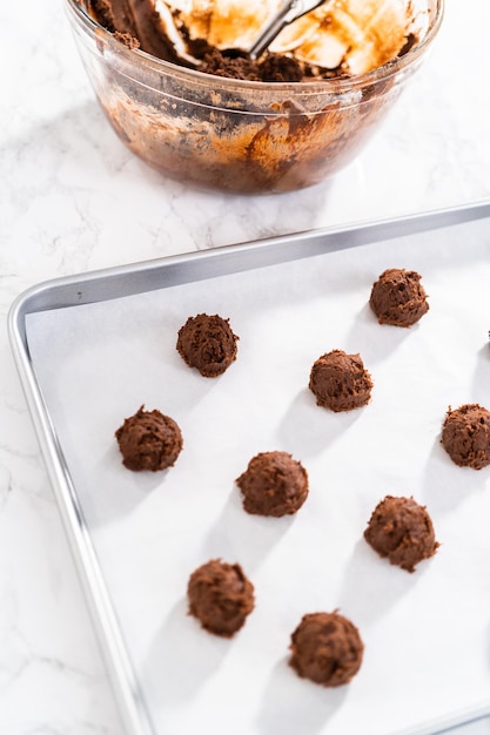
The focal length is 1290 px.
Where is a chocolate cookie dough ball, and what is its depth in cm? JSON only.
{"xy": [401, 532], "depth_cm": 69.2}
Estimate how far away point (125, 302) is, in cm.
78.6
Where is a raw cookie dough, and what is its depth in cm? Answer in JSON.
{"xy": [220, 597], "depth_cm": 65.6}
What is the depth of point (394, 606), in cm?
68.4
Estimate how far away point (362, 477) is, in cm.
73.2
